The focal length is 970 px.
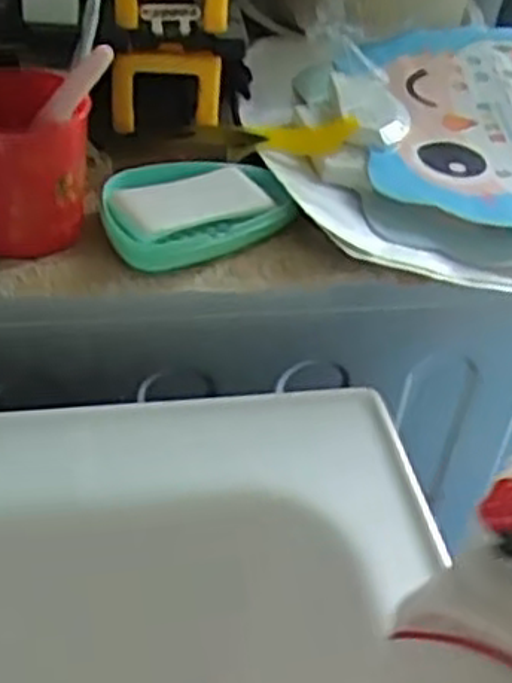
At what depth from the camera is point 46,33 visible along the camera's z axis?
2.157ft

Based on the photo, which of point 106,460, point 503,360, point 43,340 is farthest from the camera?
point 503,360

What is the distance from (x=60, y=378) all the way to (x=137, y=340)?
5.9 centimetres

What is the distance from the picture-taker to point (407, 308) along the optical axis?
2.209 ft

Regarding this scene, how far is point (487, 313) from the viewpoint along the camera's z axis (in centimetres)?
68.7

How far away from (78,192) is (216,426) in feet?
0.56

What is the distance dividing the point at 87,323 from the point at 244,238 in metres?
0.12

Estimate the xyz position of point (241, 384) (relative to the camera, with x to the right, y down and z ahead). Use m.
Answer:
(-0.010, 0.030, 0.691)

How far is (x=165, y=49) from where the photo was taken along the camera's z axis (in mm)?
680

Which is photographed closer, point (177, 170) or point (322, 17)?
point (177, 170)

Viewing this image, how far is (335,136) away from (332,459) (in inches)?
10.31

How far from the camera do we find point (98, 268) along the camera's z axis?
2.002 feet

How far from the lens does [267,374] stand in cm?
69.0

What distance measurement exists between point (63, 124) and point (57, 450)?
190 mm

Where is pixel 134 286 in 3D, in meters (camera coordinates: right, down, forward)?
(-0.076, -0.035, 0.613)

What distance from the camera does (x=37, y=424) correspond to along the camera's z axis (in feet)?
1.89

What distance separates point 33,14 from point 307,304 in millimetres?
272

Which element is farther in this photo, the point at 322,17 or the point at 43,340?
the point at 322,17

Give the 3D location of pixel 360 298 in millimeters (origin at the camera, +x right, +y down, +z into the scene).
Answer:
(71, -30, 658)

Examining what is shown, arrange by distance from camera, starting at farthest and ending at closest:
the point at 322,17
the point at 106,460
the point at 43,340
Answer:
the point at 322,17 → the point at 43,340 → the point at 106,460

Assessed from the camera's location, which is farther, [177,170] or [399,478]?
[177,170]

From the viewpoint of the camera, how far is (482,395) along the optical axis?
0.73 meters

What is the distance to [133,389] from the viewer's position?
67.4 centimetres
